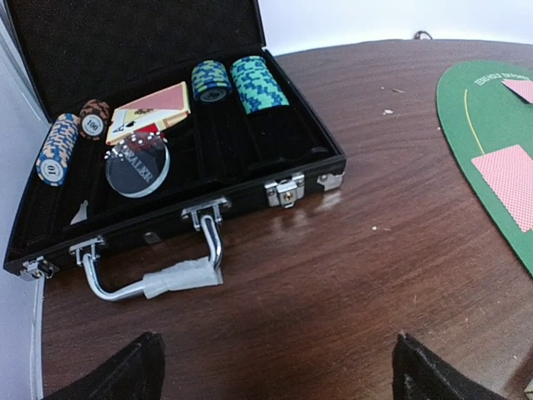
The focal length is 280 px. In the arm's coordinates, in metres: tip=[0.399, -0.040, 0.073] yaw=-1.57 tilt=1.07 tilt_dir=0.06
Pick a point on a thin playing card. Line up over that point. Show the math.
Thin playing card: at (505, 168)
Going straight down, the gripper lands at: (287, 366)
Error right in the picture ≈ 0.213 m
Error up in the picture ≈ 0.139 m
Picture right, in the arm's axes = (cos(yaw), sin(yaw)) = (cos(-1.57), sin(-1.57)) = (0.001, -1.000)
Picture up, in the arm's axes = (-sin(yaw), cos(yaw)) = (1.000, 0.001)
Move = error right * picture right + error up * picture up = 0.213 * (0.001, -1.000) + 0.139 * (1.000, 0.001) = (0.139, -0.213) m
Goal = tip + move = (0.399, -0.040) + (0.139, -0.213) = (0.538, -0.253) m
Length of the move = sqrt(0.139^2 + (-0.213)^2) = 0.254 m
Lined up to begin with (within 0.02 m)? 0.254 >= 0.02, so no
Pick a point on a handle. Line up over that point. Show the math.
Handle: at (189, 274)
Going straight down, the gripper lands at: (287, 366)
Error right in the picture ≈ -0.059 m
Error up in the picture ≈ 0.053 m
Picture right, in the arm's axes = (cos(yaw), sin(yaw)) = (cos(-1.57), sin(-1.57)) = (0.001, -1.000)
Picture up, in the arm's axes = (-sin(yaw), cos(yaw)) = (1.000, 0.001)
Move = error right * picture right + error up * picture up = -0.059 * (0.001, -1.000) + 0.053 * (1.000, 0.001) = (0.053, 0.059) m
Goal = tip + move = (0.399, -0.040) + (0.053, 0.059) = (0.452, 0.019) m
Length of the move = sqrt(0.053^2 + 0.059^2) = 0.079 m
Lined up to begin with (within 0.02 m)? 0.079 >= 0.02, so no
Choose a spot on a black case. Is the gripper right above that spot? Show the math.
Black case: at (115, 52)
Going straight down, the gripper lands at: (287, 366)
Error right in the picture ≈ -0.188 m
Error up in the picture ≈ 0.288 m
Picture right, in the arm's axes = (cos(yaw), sin(yaw)) = (cos(-1.57), sin(-1.57)) = (0.001, -1.000)
Picture up, in the arm's axes = (-sin(yaw), cos(yaw)) = (1.000, 0.001)
Move = error right * picture right + error up * picture up = -0.188 * (0.001, -1.000) + 0.288 * (1.000, 0.001) = (0.288, 0.188) m
Goal = tip + move = (0.399, -0.040) + (0.288, 0.188) = (0.687, 0.148) m
Length of the move = sqrt(0.288^2 + 0.188^2) = 0.344 m
Lined up (within 0.02 m)? 0.344 >= 0.02, so no
